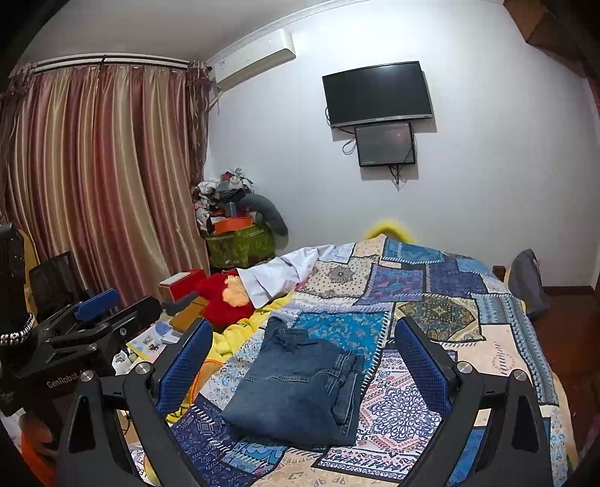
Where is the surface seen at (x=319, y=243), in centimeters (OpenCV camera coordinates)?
(13.7, -8.1, 196.6)

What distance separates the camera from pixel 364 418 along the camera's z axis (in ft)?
0.998

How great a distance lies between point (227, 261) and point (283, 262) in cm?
94.3

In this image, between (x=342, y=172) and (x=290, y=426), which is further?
(x=342, y=172)

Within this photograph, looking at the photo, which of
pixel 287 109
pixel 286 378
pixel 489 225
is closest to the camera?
pixel 286 378

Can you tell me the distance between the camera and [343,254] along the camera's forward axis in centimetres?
98.5

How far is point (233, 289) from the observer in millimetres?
816

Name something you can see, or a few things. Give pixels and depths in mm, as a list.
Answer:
- jeans [300, 386]: 343 mm

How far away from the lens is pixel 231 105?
189.7 cm

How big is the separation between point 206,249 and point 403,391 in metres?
1.944

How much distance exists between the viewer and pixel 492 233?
124.6cm

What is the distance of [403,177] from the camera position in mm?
1464

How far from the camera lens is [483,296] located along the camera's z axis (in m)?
0.526

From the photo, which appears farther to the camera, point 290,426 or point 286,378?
point 286,378

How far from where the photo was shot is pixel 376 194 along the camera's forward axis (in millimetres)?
1605

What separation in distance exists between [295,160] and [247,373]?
1.715 m

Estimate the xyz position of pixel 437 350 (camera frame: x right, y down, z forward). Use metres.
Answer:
(0.058, 0.042, 0.080)

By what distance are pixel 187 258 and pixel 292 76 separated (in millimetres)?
1834
